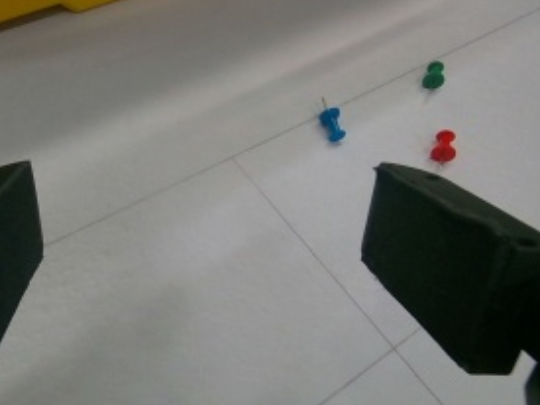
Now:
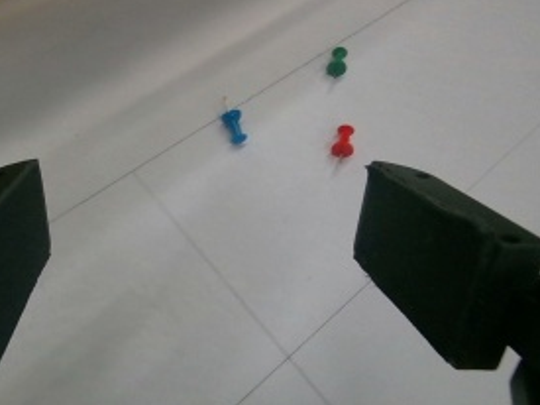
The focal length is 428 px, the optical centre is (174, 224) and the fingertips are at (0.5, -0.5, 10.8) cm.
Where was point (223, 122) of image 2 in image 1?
[320, 121]
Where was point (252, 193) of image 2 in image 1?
[350, 187]
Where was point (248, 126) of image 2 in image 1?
[345, 127]
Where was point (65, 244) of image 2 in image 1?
[163, 218]
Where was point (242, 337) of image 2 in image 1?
[342, 323]
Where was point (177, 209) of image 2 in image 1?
[275, 194]
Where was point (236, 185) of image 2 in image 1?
[334, 179]
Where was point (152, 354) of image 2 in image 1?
[229, 343]
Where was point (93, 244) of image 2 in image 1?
[190, 219]
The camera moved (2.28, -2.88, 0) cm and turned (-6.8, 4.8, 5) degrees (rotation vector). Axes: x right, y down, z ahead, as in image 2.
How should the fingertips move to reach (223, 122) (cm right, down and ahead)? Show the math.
In image 1: (320, 121)
Lens distortion: small
Without the rotation = (320, 121) rotated by (6.8, -4.8, -5) degrees = (274, 58)
Disparity in y = 58 - 122 = -64 px
Pixels from centre = 58 - 224 = -166 px
Depth = (focal length * move down - pixels from centre * move ahead) / disparity = (428 * (-2.88) - (-166) * 0) / (-64) = (-1232.64 - 0) / (-64) = -1232.64 / (-64) = 19.3 cm
Right of the camera = (x - centre x) * depth / focal length = (223 - 174) * 19.3 / 428 = 2.2 cm
Down from the camera = (y - centre y) * depth / focal length = (122 - 224) * 19.3 / 428 = -4.6 cm
Offset = (right, down, depth) - fingertips = (2.2, -4.6, 19.3) - (0.5, -0.5, 10.8) = (1.7, -4.1, 8.5) cm
Would closing now pinch that exact spot? no
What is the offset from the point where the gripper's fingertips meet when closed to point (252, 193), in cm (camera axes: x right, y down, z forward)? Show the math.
In image 1: (350, 187)
Lens distortion: small
Without the rotation = (350, 187) rotated by (6.8, -4.8, -5) degrees = (306, 123)
Disparity in y = 123 - 193 = -70 px
Pixels from centre = 123 - 224 = -101 px
Depth = (focal length * move down - pixels from centre * move ahead) / disparity = (428 * (-2.88) - (-101) * 0) / (-70) = (-1232.64 - 0) / (-70) = -1232.64 / (-70) = 17.6 cm
Right of the camera = (x - centre x) * depth / focal length = (252 - 174) * 17.6 / 428 = 3.2 cm
Down from the camera = (y - centre y) * depth / focal length = (193 - 224) * 17.6 / 428 = -1.3 cm
Offset = (right, down, depth) - fingertips = (3.2, -1.3, 17.6) - (0.5, -0.5, 10.8) = (2.7, -0.8, 6.8) cm
Would closing now pinch that exact spot? no
